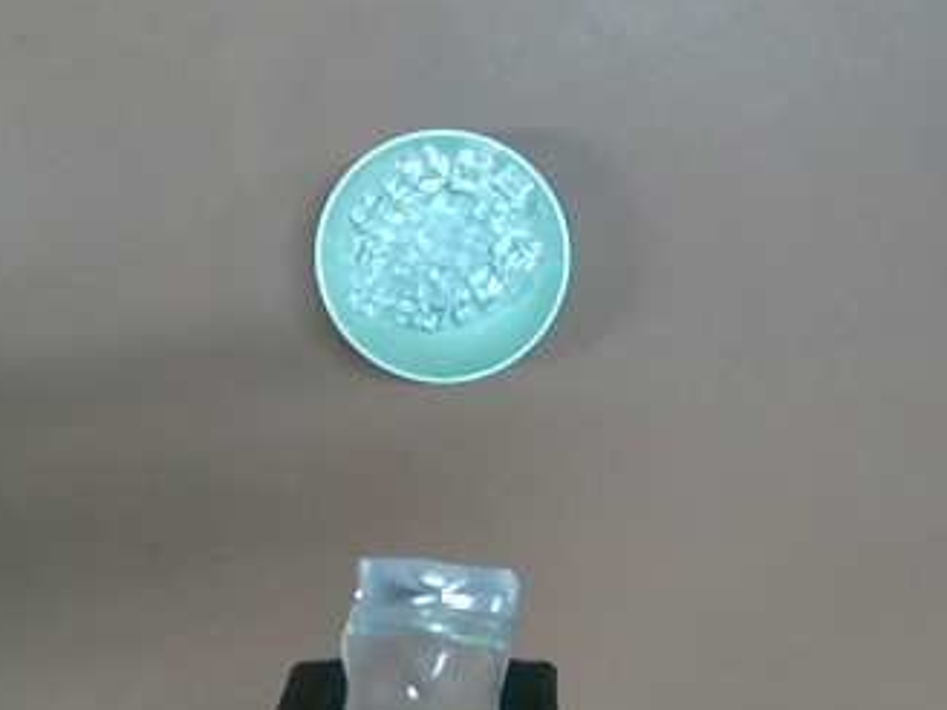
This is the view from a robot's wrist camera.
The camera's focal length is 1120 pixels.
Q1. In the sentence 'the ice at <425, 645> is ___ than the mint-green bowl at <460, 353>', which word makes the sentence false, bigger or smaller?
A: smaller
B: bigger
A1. B

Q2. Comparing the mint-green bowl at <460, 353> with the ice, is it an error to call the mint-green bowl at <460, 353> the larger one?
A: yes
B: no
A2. B

